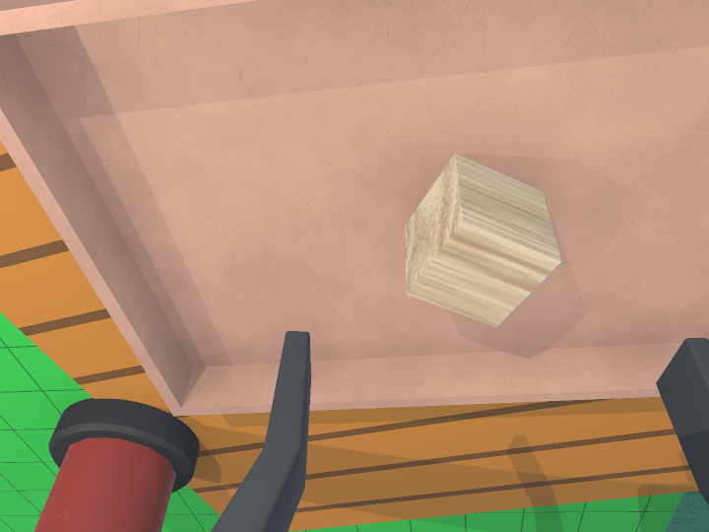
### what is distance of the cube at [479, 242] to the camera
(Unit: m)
0.217 m.

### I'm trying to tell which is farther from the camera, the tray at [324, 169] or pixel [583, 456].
Pixel [583, 456].

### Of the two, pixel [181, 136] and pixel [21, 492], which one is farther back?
Pixel [21, 492].

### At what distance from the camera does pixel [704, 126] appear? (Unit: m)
0.226 m.

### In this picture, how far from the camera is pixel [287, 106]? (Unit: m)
0.229 m.

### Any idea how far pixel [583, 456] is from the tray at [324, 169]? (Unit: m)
0.266 m.

